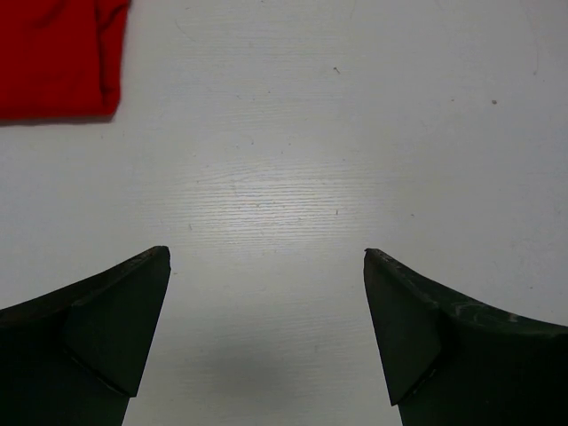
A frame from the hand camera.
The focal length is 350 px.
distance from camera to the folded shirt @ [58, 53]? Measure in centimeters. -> 36.0 centimeters from the camera.
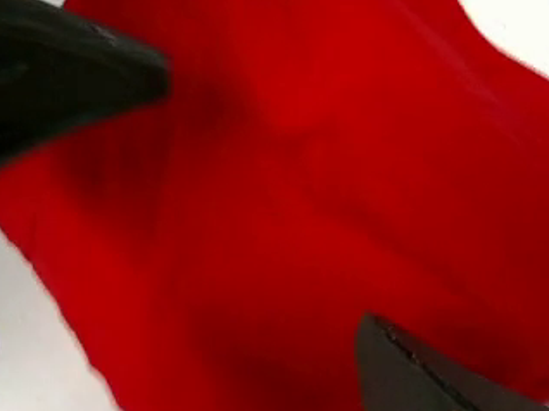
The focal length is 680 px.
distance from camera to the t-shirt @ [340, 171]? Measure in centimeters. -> 22.6 centimeters from the camera.
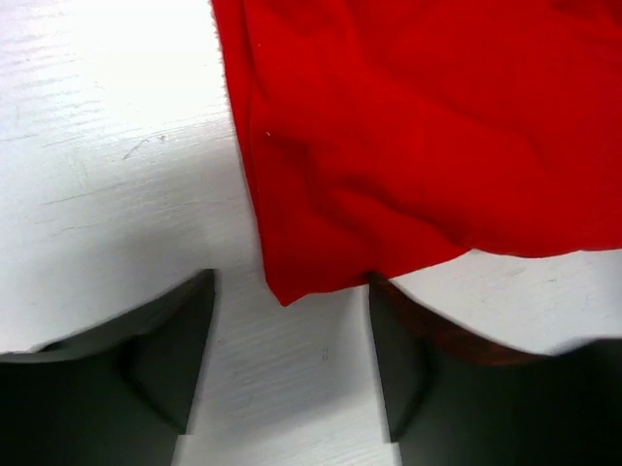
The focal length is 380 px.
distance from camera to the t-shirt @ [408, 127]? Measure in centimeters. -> 14.8 centimeters from the camera.
